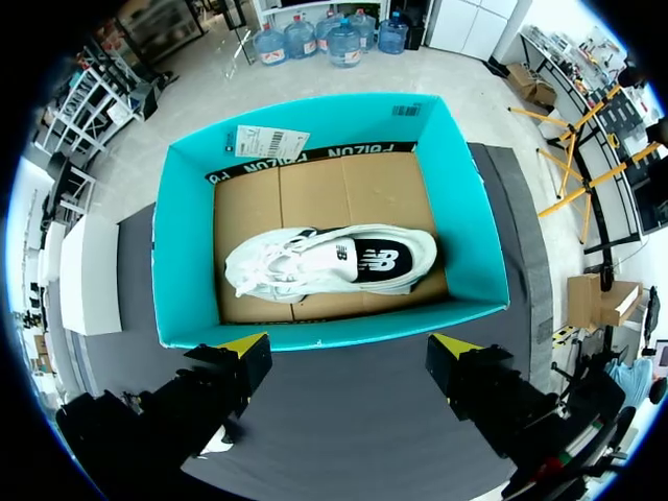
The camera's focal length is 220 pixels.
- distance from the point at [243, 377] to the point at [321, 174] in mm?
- around 349 millimetres
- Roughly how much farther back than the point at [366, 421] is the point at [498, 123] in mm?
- around 1010 millimetres
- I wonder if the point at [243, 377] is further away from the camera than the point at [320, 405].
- no
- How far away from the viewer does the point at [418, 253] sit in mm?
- around 271 millimetres
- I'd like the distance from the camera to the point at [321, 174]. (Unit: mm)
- around 363 millimetres
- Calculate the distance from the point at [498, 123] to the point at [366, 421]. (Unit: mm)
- around 2168 millimetres
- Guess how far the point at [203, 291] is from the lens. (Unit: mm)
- around 292 millimetres
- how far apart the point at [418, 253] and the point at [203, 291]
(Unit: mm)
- around 328 millimetres
